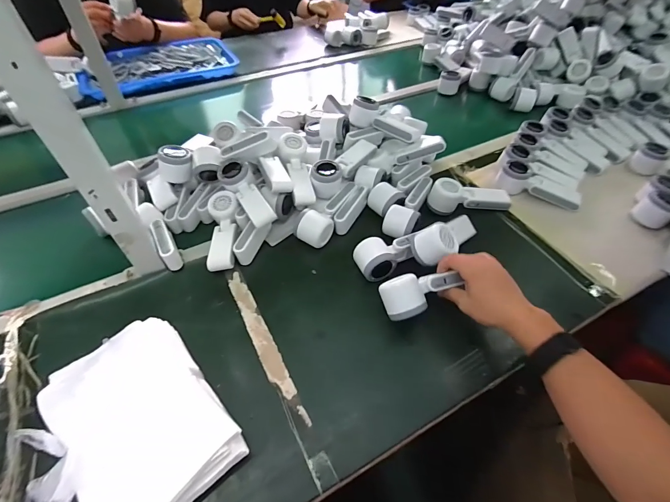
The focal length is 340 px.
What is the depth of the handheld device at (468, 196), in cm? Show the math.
Opposite edges: (427, 198), (510, 198)
Real size: about 16.5 cm
Apparent size = 510 - 427 = 83 px
Distance = focal length * real size / apparent size = 340 * 16.5 / 83 = 67.6 cm
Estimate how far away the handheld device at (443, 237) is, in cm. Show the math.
Opposite edges: (413, 256), (471, 222)
Real size: about 11.3 cm
Apparent size = sqrt((471 - 413)^2 + (256 - 222)^2) = 67 px
Distance = focal length * real size / apparent size = 340 * 11.3 / 67 = 57.3 cm
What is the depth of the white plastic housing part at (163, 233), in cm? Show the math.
Opposite edges: (144, 202), (178, 270)
Real size: about 13.5 cm
Apparent size = sqrt((178 - 144)^2 + (270 - 202)^2) = 76 px
Distance = focal length * real size / apparent size = 340 * 13.5 / 76 = 60.4 cm
